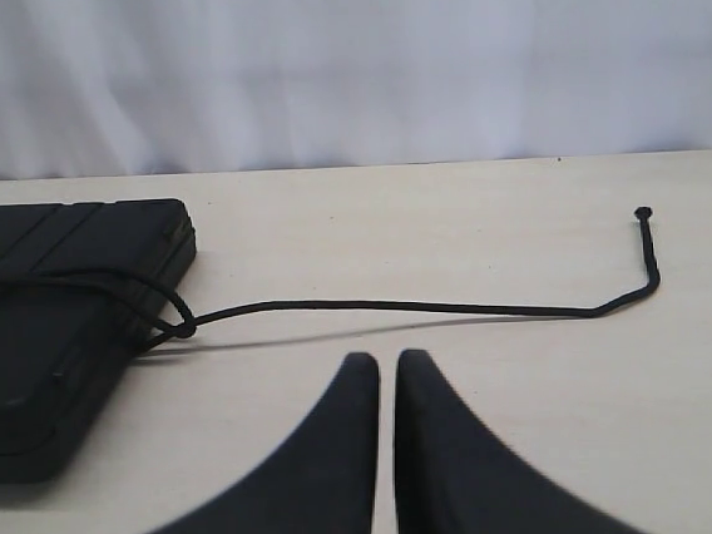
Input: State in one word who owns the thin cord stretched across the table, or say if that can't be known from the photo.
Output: Unknown
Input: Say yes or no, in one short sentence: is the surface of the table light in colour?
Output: Yes, the table's surface is light in colour.
Input: Where along the depth axis is the surface at column 315, row 336, counting from the camera?
Output: About 461mm from the camera.
Input: Answer this for the image: the surface at column 619, row 10 closer to the camera than the surface at column 218, row 381? Return a boolean.
Output: False
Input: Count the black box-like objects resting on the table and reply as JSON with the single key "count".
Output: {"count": 1}
Input: Estimate the real-world distance between the case @ column 55, row 329 and the surface at column 218, row 381.
Output: Roughly 107mm in a straight line.
